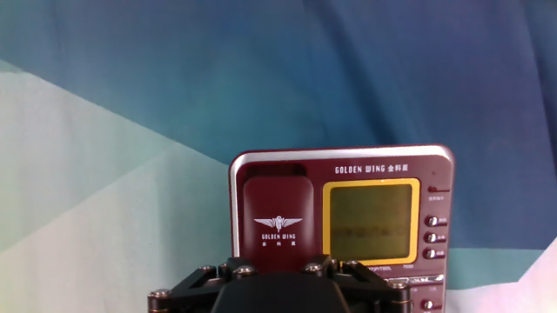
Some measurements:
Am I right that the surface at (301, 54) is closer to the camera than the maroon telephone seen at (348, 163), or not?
No
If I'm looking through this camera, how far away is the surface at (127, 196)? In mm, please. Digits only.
339
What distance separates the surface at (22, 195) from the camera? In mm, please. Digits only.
331
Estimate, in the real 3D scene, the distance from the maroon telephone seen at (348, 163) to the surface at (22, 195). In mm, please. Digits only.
272
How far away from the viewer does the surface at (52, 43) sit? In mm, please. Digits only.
337
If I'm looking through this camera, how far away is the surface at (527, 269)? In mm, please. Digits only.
371
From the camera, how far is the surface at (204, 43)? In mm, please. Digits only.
348
